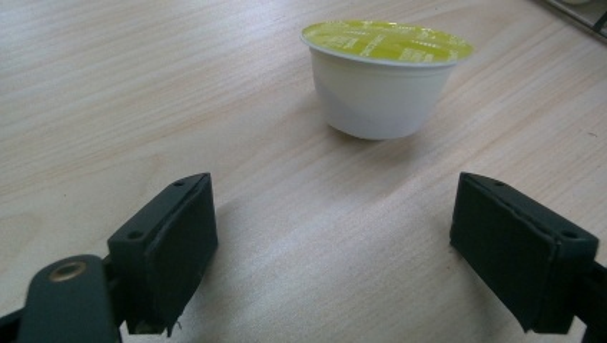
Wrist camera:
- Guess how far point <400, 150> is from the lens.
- 12.0 centimetres
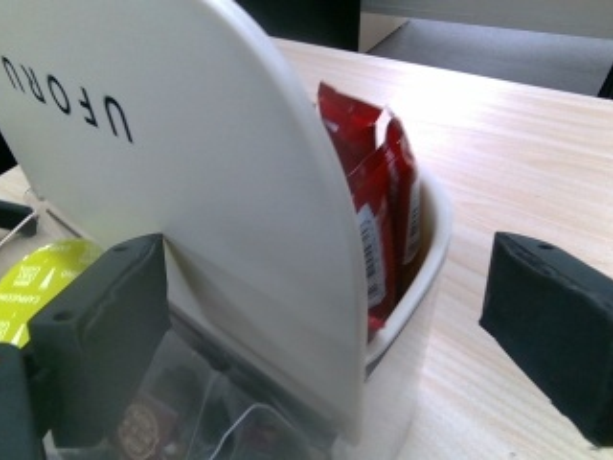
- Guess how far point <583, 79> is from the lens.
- 145.4 centimetres
